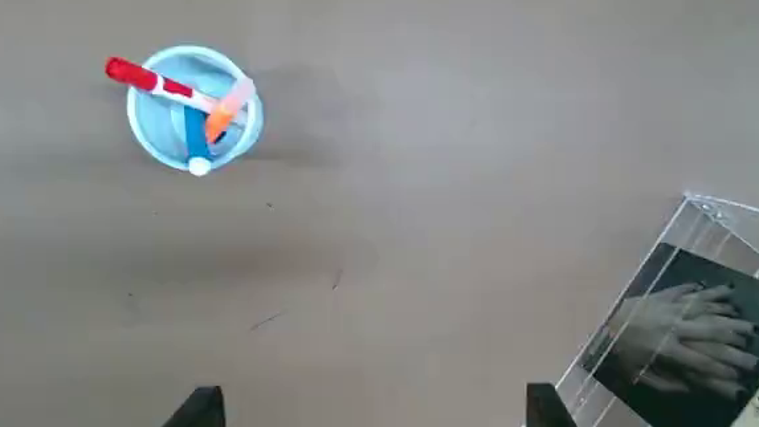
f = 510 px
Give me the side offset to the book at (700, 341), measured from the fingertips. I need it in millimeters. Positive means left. -274
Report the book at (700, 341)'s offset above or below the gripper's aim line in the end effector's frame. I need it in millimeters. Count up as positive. -103
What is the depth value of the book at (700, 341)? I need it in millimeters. 465
